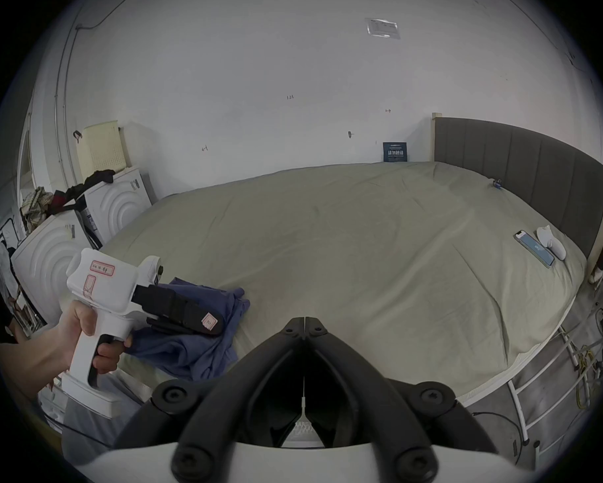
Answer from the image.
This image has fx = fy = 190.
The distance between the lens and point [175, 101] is 35.0 inches.
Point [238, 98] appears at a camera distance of 36.4 inches.
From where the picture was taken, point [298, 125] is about 40.2 inches away.
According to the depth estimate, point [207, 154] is 44.3 inches from the camera.
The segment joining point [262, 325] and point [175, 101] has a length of 60.8 inches.
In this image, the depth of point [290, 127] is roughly 40.5 inches.
